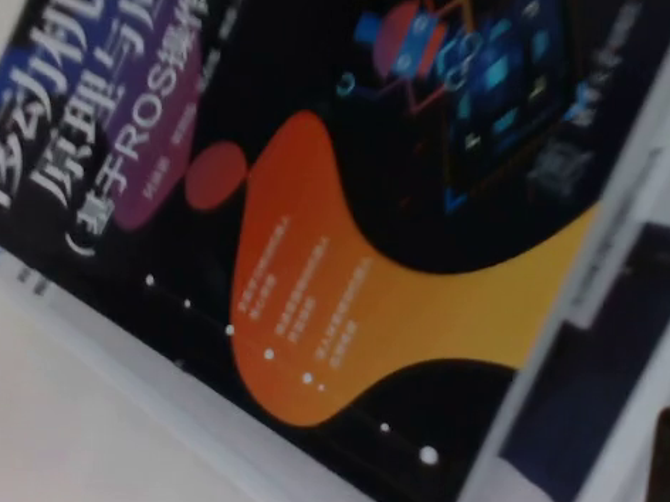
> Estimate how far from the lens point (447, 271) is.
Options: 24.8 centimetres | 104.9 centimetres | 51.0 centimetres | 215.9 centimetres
24.8 centimetres
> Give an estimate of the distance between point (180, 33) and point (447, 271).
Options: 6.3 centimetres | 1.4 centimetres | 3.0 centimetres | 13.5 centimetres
13.5 centimetres
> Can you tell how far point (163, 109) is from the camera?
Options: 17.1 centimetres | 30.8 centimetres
30.8 centimetres
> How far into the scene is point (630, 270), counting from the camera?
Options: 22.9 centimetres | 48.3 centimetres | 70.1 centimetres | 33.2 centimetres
22.9 centimetres
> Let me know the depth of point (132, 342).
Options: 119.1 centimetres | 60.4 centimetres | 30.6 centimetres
30.6 centimetres
